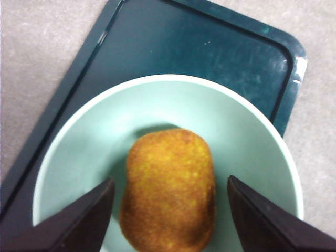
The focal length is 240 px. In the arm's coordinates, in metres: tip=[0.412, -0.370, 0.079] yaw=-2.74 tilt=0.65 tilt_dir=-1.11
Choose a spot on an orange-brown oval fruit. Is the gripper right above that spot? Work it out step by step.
Orange-brown oval fruit: pixel (169, 189)
Going straight down, the gripper lands at: (173, 183)
Error right in the picture ≈ -0.002 m
Error up in the picture ≈ -0.002 m
Picture right, in the arm's axes = (cos(yaw), sin(yaw)) = (cos(-2.74), sin(-2.74)) = (-0.920, -0.391)
Picture up, in the arm's axes = (-sin(yaw), cos(yaw)) = (0.391, -0.920)
Move = error right × picture right + error up × picture up = -0.002 × (-0.920, -0.391) + (-0.002) × (0.391, -0.920) = (0.001, 0.003) m
Goal = tip + move = (0.412, -0.370) + (0.001, 0.003) = (0.413, -0.367) m
Distance to move = √(0.001² + 0.003²) = 0.003 m
Lined up (within 0.02 m)? 0.003 < 0.02, so yes
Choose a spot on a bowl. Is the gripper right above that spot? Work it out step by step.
Bowl: pixel (252, 147)
Going straight down, the gripper lands at: (173, 183)
Error right in the picture ≈ 0.043 m
Error up in the picture ≈ 0.019 m
Picture right, in the arm's axes = (cos(yaw), sin(yaw)) = (cos(-2.74), sin(-2.74)) = (-0.920, -0.391)
Picture up, in the arm's axes = (-sin(yaw), cos(yaw)) = (0.391, -0.920)
Move = error right × picture right + error up × picture up = 0.043 × (-0.920, -0.391) + 0.019 × (0.391, -0.920) = (-0.032, -0.034) m
Goal = tip + move = (0.412, -0.370) + (-0.032, -0.034) = (0.380, -0.404) m
Distance to move = √((-0.032)² + (-0.034)²) = 0.047 m
Lined up (within 0.02 m)? 0.047 ≥ 0.02, so no
